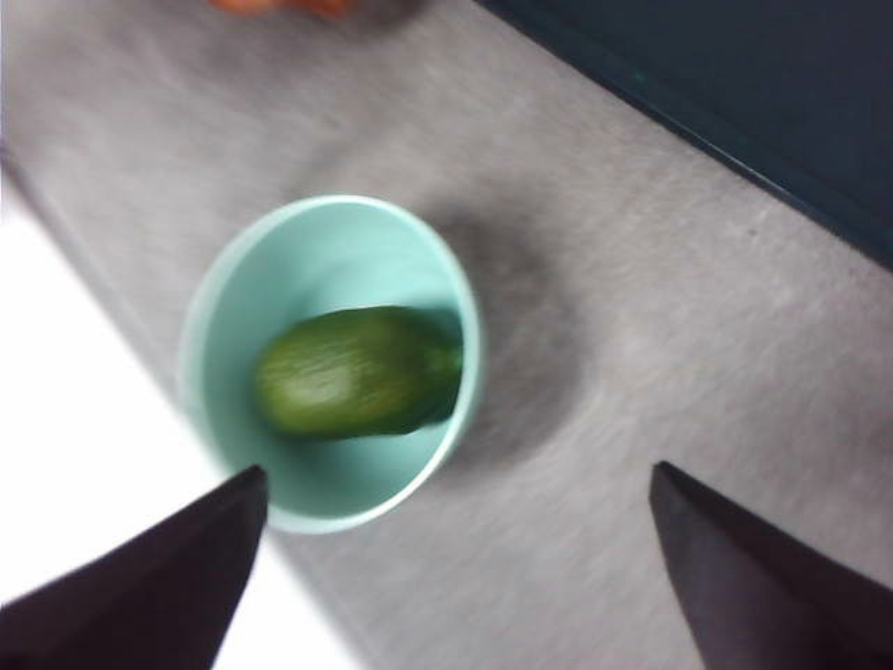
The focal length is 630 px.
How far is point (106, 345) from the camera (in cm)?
34.3
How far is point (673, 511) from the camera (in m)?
0.109
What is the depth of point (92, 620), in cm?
7.3
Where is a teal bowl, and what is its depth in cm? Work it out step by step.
Pixel: (324, 254)
Edges: (216, 461), (450, 251)
Span in the image = sqrt((450 - 216)**2 + (461 - 251)**2) = 314 px
True span ~ 11.9 cm
Distance = focal length * true span / span in the image = 630 * 11.9 / 314 = 23.9 cm
